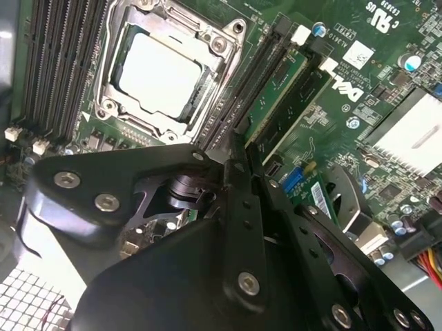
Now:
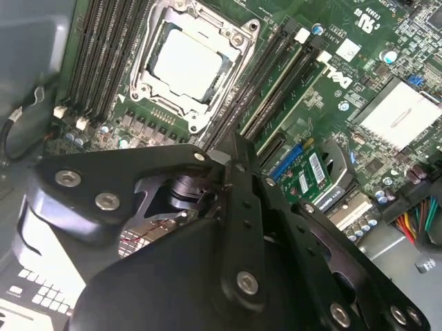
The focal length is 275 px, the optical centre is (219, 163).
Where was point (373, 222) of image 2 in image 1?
[388, 255]
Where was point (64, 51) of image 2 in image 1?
[13, 62]
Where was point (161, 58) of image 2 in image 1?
[126, 69]
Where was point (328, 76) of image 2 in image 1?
[333, 87]
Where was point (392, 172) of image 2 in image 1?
[412, 199]
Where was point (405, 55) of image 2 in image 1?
[431, 60]
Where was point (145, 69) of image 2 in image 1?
[109, 82]
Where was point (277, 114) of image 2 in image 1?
[272, 134]
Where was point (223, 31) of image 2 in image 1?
[201, 34]
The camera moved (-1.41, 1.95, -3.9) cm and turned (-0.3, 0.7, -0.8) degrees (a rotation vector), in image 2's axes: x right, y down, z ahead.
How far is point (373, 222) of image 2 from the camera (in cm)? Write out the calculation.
Match in image 1: (388, 255)
Lens distortion: small
Without the rotation = (388, 255) rotated by (0.3, -0.7, 0.8) degrees = (382, 255)
Shift in y = 255 − 222 = 33 px
Pixels from centre = 255 − 163 = 92 px
Depth = (focal length × move down − pixels from centre × move ahead) / shift = (275 × 1.95 − 92 × (-3.9)) / 33 = (536.25 − (-358.8)) / 33 = 895.05 / 33 = 27.1 cm
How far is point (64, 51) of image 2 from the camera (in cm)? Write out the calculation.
Match in image 1: (13, 62)
Lens distortion: small
Without the rotation = (13, 62) rotated by (0.3, -0.7, 0.8) degrees = (9, 56)
Shift in x = 9 − 64 = -55 px
Pixels from centre = 9 − 219 = -210 px
Depth = (focal length × move right − pixels from centre × move ahead) / shift = (275 × (-1.41) − (-210) × (-3.9)) / (-55) = (-387.75 − 819) / (-55) = -1206.75 / (-55) = 21.9 cm
